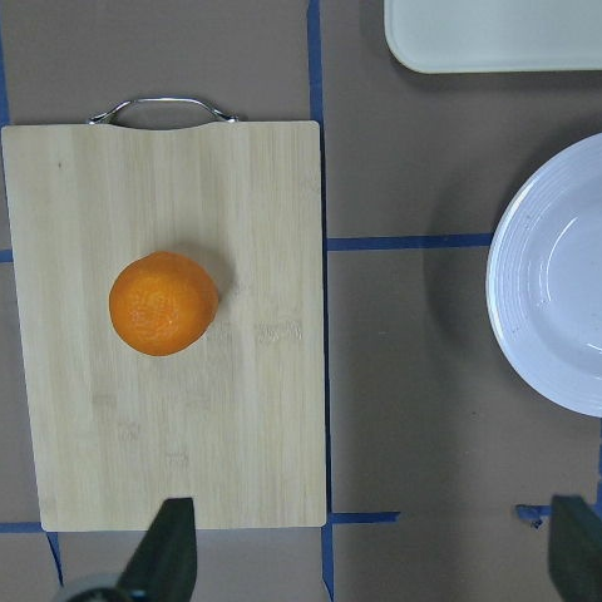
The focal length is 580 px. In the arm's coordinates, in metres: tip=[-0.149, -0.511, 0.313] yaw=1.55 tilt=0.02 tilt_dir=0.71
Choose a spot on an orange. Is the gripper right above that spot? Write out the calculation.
Orange: pixel (163, 295)
Spot straight below the gripper: (334, 323)
Gap right in the image ≈ -0.118 m
Gap up in the image ≈ 0.035 m
Image right, in the arm's axes = (cos(yaw), sin(yaw)) = (cos(1.55), sin(1.55)) = (0.021, 1.000)
Image up, in the arm's axes = (-sin(yaw), cos(yaw)) = (-1.000, 0.021)
Move = gap right × image right + gap up × image up = -0.118 × (0.021, 1.000) + 0.035 × (-1.000, 0.021) = (-0.037, -0.117) m
Target = tip + move = (-0.149, -0.511) + (-0.037, -0.117) = (-0.186, -0.628) m
Length of the move = √((-0.037)² + (-0.117)²) = 0.123 m
Lined up (within 0.02 m)? 0.123 ≥ 0.02, so no
